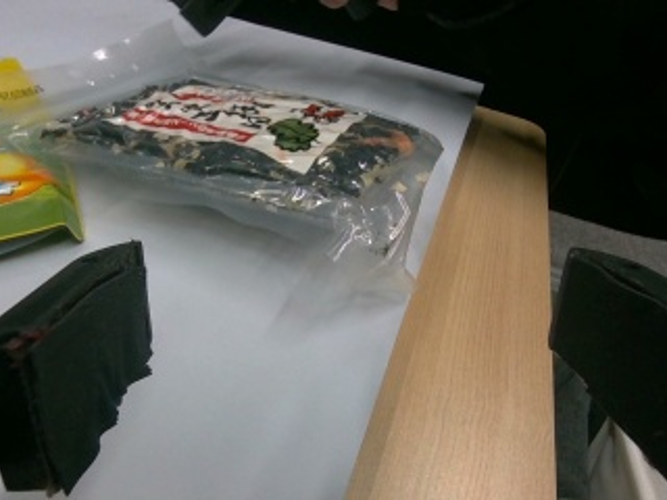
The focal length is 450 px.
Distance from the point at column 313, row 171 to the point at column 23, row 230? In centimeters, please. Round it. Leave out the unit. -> 13
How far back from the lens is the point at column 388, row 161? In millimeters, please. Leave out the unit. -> 234
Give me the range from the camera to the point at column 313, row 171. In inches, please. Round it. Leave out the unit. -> 8
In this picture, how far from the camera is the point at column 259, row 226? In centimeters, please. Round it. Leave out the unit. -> 21
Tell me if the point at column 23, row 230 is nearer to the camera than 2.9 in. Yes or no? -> no
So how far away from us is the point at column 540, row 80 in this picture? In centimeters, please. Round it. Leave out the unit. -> 40
